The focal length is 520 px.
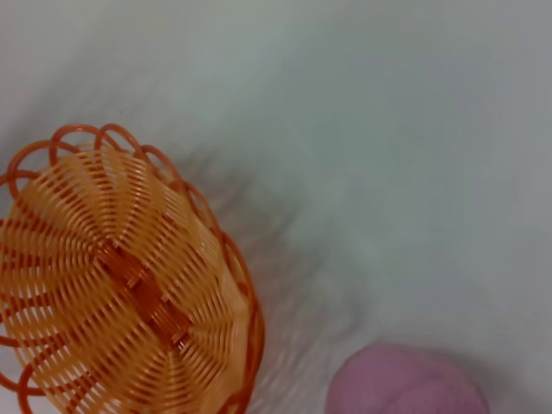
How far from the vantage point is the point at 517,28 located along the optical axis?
0.251 meters

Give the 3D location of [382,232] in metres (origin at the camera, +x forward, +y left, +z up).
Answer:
(0.241, -0.046, -0.011)

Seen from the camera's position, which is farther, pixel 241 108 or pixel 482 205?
pixel 241 108

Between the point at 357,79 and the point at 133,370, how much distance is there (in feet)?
0.598

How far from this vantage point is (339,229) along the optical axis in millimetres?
248

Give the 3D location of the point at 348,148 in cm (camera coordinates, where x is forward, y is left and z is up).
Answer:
(26.0, -3.3, 3.0)

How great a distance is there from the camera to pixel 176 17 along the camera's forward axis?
326mm

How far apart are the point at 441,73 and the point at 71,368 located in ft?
0.746

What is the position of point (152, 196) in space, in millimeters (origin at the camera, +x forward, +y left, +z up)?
(269, 66, 6)

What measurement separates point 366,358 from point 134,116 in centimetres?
19.9

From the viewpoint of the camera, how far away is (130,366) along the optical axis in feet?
0.829

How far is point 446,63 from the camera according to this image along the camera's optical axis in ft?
0.843

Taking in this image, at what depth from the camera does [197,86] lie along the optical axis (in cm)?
30.4

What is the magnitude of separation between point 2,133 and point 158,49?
120 mm

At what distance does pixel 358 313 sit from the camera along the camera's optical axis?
233 millimetres

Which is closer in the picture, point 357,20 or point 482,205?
point 482,205

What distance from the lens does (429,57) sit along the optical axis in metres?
0.261

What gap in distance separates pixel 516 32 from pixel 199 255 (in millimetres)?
186

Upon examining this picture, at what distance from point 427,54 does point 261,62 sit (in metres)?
0.090

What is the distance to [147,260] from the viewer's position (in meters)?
0.271
